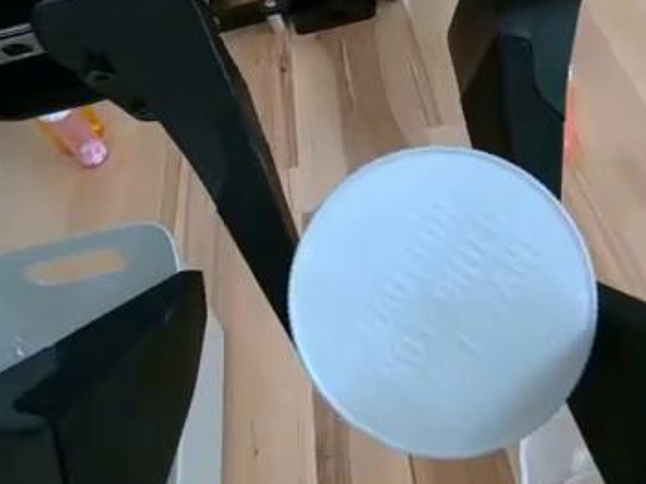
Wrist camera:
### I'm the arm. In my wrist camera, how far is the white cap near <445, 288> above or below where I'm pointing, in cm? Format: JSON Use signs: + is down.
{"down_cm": -1.3}

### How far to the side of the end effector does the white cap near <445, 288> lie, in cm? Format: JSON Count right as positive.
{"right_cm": 0.6}

